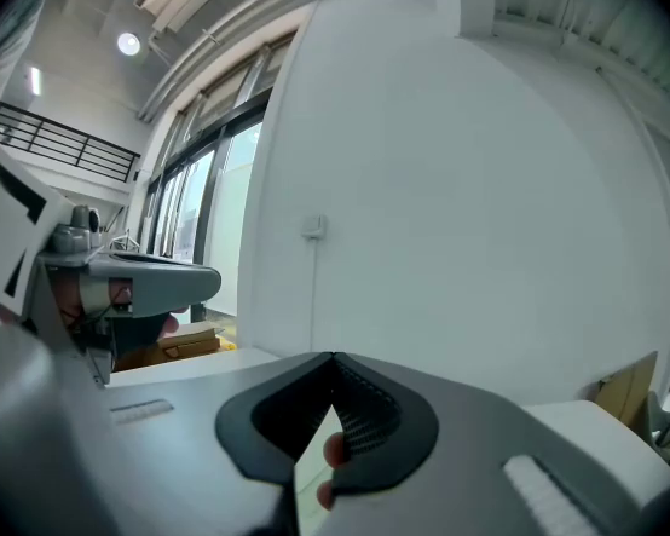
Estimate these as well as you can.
**I want the one farther from the camera, pixel (282,324) or pixel (229,196).**
pixel (229,196)

**What depth would a depth sensor at the camera report for pixel (298,343)?**
646 mm

**the depth at pixel (231,213)?**
1356 mm

**Given 300 mm, is pixel (277,345) nearer the camera than that? True or false?**
false

**Estimate the camera's range to pixel (323,154).**
669 mm

**Measure how far pixel (298,343) and pixel (231,213) are from each other.**
1240 mm

